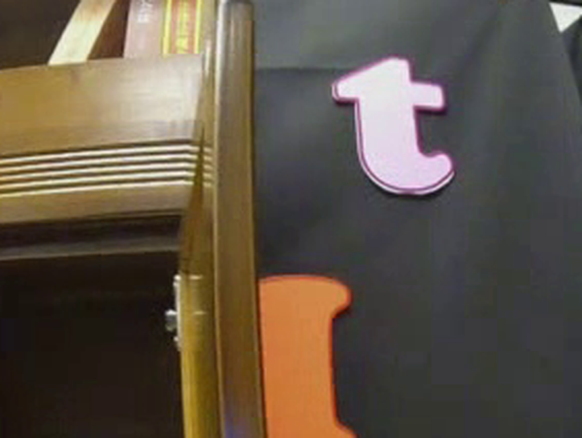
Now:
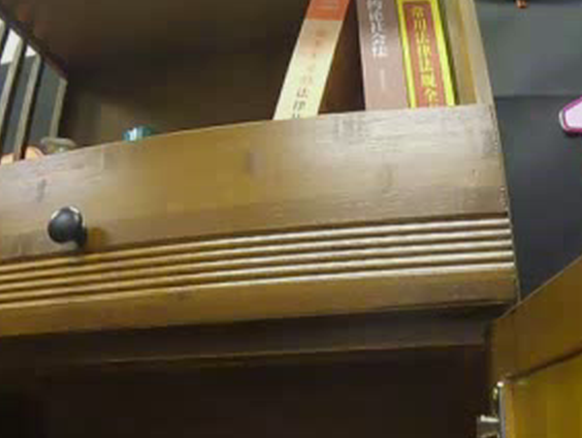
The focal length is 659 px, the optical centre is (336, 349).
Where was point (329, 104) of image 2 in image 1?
[89, 60]
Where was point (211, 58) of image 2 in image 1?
[12, 28]
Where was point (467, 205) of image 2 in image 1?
[168, 134]
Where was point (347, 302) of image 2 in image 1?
[59, 212]
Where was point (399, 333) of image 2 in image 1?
[105, 242]
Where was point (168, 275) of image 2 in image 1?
out of view
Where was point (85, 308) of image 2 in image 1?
out of view
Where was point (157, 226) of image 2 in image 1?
out of view
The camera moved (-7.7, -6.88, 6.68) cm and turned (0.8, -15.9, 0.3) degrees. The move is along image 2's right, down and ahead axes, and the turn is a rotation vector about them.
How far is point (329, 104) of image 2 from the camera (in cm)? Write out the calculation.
In image 1: (89, 60)
Lens distortion: too large to triangulate
Depth by eye ≈ 60.9 cm
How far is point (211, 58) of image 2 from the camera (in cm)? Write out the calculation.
In image 1: (12, 28)
Lens distortion: too large to triangulate
Depth by eye ≈ 89.0 cm
